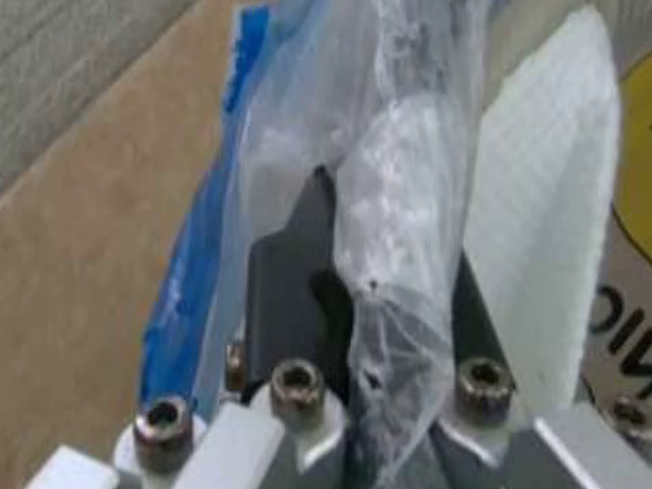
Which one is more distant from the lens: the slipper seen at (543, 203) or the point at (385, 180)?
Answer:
The slipper seen at (543, 203).
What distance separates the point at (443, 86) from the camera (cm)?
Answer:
11.2 cm.
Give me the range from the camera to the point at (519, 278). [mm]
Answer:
150 mm.
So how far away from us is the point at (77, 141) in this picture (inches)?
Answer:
22.2 in.
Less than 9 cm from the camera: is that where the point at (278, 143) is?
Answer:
No.
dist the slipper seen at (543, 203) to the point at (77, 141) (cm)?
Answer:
49.3 cm.
